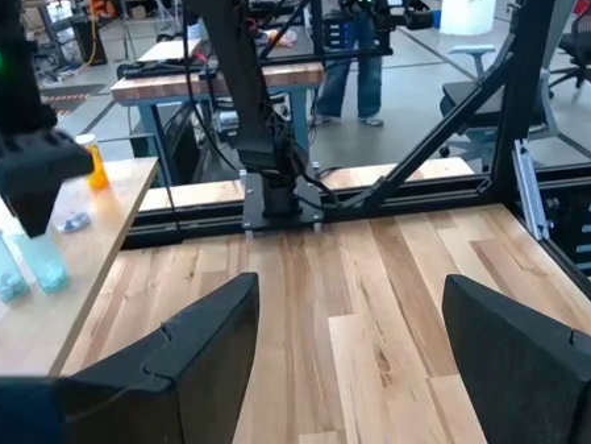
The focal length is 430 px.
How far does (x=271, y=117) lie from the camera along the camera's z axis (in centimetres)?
59.0

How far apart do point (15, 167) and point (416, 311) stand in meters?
0.417

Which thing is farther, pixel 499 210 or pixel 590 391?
pixel 499 210

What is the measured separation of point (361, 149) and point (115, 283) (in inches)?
89.31

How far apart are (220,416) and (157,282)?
0.555 meters

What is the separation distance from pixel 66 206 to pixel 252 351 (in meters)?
0.473

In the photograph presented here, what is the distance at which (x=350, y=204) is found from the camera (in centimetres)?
67.2

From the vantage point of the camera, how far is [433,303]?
0.510 meters

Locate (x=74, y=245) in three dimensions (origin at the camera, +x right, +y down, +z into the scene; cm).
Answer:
(-21.5, 2.3, 42.9)

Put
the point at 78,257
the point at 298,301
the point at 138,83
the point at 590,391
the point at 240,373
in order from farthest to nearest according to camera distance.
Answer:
1. the point at 138,83
2. the point at 298,301
3. the point at 78,257
4. the point at 240,373
5. the point at 590,391

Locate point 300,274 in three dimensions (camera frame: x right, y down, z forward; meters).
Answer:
(0.008, 0.071, 0.582)

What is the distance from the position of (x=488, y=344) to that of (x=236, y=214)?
64.5 cm

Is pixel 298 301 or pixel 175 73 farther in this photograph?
pixel 175 73

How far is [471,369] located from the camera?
0.090m

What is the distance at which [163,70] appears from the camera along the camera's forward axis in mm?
1610

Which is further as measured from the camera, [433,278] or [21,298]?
[433,278]

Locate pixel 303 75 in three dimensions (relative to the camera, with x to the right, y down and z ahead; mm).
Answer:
(30, -511, 1491)

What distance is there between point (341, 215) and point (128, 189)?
0.317 meters

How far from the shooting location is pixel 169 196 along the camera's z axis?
0.741 metres

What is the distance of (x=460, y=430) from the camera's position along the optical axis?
0.376 meters

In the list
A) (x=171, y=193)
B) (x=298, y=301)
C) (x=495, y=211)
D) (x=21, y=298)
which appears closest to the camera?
(x=21, y=298)

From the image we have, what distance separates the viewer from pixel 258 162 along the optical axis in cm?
62.4

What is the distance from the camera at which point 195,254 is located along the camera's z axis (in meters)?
0.646
